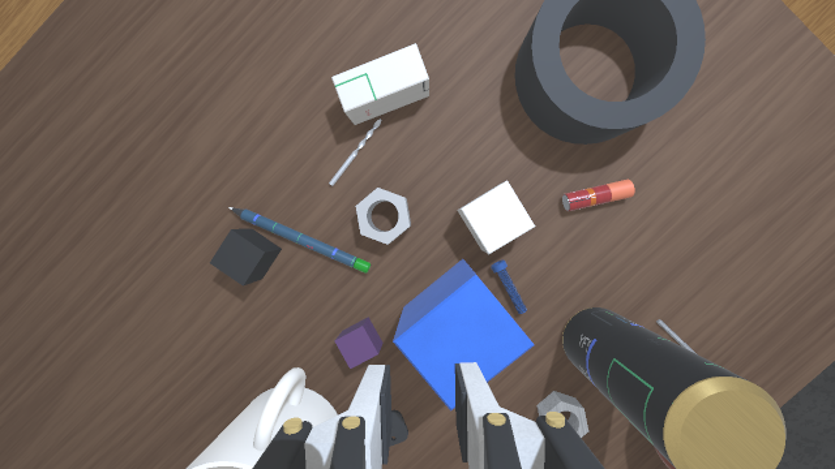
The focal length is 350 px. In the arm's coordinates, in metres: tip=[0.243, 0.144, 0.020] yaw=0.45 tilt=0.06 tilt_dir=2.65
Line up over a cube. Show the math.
Cube: at (359, 343)
Going straight down, the gripper lands at: (426, 329)
Offset right in the picture ≈ -0.053 m
Offset up in the picture ≈ -0.030 m
Picture right, in the arm's axes = (cos(yaw), sin(yaw)) = (cos(0.45), sin(0.45)) = (0.900, 0.435)
Picture up, in the arm's axes = (-sin(yaw), cos(yaw)) = (-0.435, 0.900)
Move = offset right · picture right + offset up · picture up = -0.053 · (0.900, 0.435) + (-0.030) · (-0.435, 0.900) = (-0.035, -0.050) m
New position = tip + move = (0.243, 0.144) + (-0.035, -0.050) = (0.208, 0.094) m
Length of the move = √((-0.035)² + (-0.050)²) = 0.061 m
Lined up before moving (within 0.02 m)? 0.061 ≥ 0.02, so no
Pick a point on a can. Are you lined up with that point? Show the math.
Can: at (676, 395)
Going straight down, the gripper lands at: (426, 329)
Offset right in the picture ≈ 0.114 m
Offset up in the picture ≈ -0.019 m
Picture right, in the arm's axes = (cos(yaw), sin(yaw)) = (cos(0.45), sin(0.45)) = (0.900, 0.435)
Picture up, in the arm's axes = (-sin(yaw), cos(yaw)) = (-0.435, 0.900)
Move = offset right · picture right + offset up · picture up = 0.114 · (0.900, 0.435) + (-0.019) · (-0.435, 0.900) = (0.111, 0.032) m
New position = tip + move = (0.243, 0.144) + (0.111, 0.032) = (0.354, 0.176) m
Length of the move = √(0.111² + 0.032²) = 0.116 m
Lined up (within 0.02 m)? 0.116 ≥ 0.02, so no
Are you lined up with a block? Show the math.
Block: at (458, 331)
Going straight down, the gripper lands at: (426, 329)
Offset right in the picture ≈ 0.019 m
Offset up in the picture ≈ -0.002 m
Picture right, in the arm's axes = (cos(yaw), sin(yaw)) = (cos(0.45), sin(0.45)) = (0.900, 0.435)
Picture up, in the arm's axes = (-sin(yaw), cos(yaw)) = (-0.435, 0.900)
Move = offset right · picture right + offset up · picture up = 0.019 · (0.900, 0.435) + (-0.002) · (-0.435, 0.900) = (0.018, 0.006) m
New position = tip + move = (0.243, 0.144) + (0.018, 0.006) = (0.261, 0.150) m
Length of the move = √(0.018² + 0.006²) = 0.019 m
Lined up (within 0.02 m)? 0.019 < 0.02, so yes
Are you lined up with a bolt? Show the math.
Bolt: at (509, 285)
Going straight down, the gripper lands at: (426, 329)
Offset right in the picture ≈ 0.066 m
Offset up in the picture ≈ 0.009 m
Picture right, in the arm's axes = (cos(yaw), sin(yaw)) = (cos(0.45), sin(0.45)) = (0.900, 0.435)
Picture up, in the arm's axes = (-sin(yaw), cos(yaw)) = (-0.435, 0.900)
Move = offset right · picture right + offset up · picture up = 0.066 · (0.900, 0.435) + 0.009 · (-0.435, 0.900) = (0.055, 0.037) m
New position = tip + move = (0.243, 0.144) + (0.055, 0.037) = (0.298, 0.181) m
Length of the move = √(0.055² + 0.037²) = 0.066 m
Lined up (within 0.02 m)? 0.066 ≥ 0.02, so no
